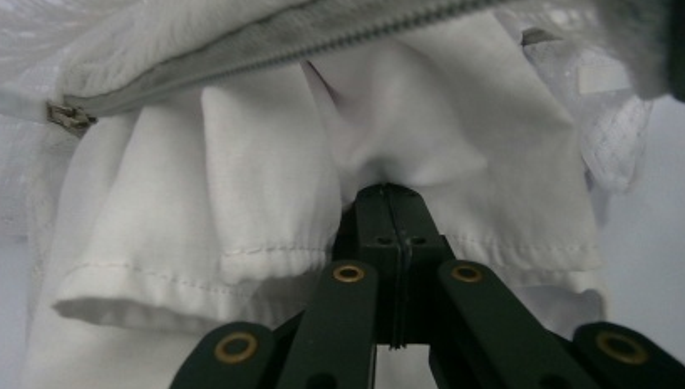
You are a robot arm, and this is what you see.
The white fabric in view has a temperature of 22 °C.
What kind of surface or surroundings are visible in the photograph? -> The surroundings are pale and plain, with a whitish surface visible at the edges of the view.
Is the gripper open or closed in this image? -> The gripper's jaws are closed together.
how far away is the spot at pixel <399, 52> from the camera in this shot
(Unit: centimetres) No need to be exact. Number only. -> 9
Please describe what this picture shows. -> The picture shows a black gripper with brass-coloured pivots reaching into folds of white, stitched fabric, beneath a grey zipper edging a whitish mesh material.
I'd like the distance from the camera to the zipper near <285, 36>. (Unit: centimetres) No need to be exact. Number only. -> 6
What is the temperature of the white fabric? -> The temperature of the white fabric is 22 °C.
